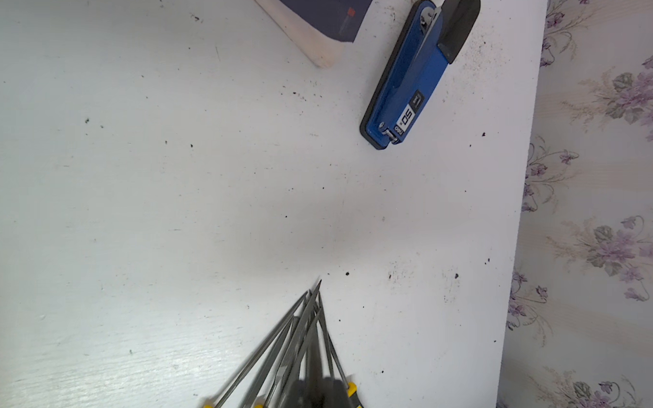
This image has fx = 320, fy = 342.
The blue stapler located at (417, 69) sits 0.305 m from the camera.
For the spot at (372, 379) versus the spot at (77, 339), the deeper object is the spot at (372, 379).
As far as I can tell, the spot at (465, 157) is 0.427 m from the camera.
The spot at (66, 124) is at a depth of 0.196 m.
distance from the blue stapler located at (417, 69) to the spot at (580, 201) is roughly 0.413 m
Out of the spot at (580, 201) and the spot at (15, 363), closest to the camera is the spot at (15, 363).
